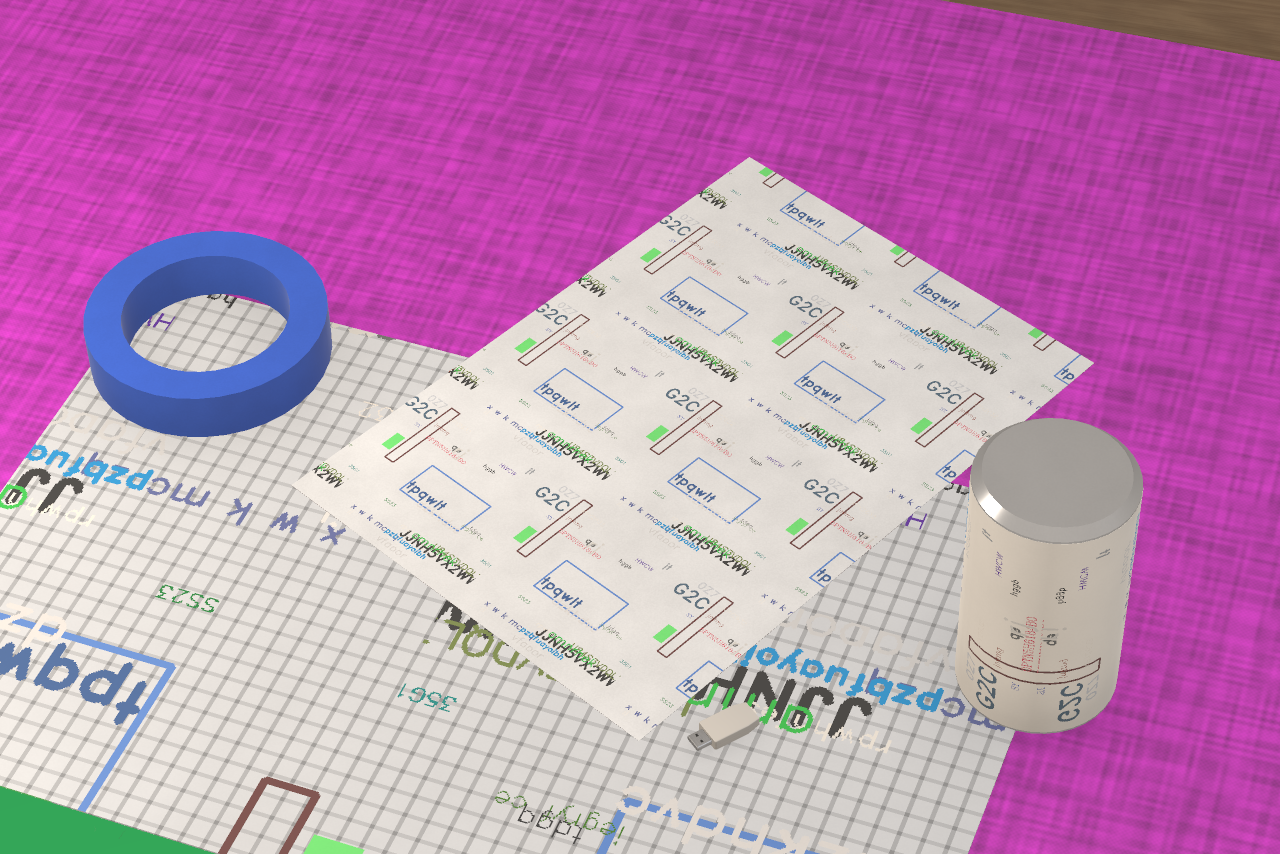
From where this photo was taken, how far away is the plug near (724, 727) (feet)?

Around 4.2 ft

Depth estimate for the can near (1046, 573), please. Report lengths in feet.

Around 4.0 ft

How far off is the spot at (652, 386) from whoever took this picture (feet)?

Around 4.7 ft

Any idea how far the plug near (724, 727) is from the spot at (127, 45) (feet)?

Around 1.8 ft

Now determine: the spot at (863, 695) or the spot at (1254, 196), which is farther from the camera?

The spot at (1254, 196)

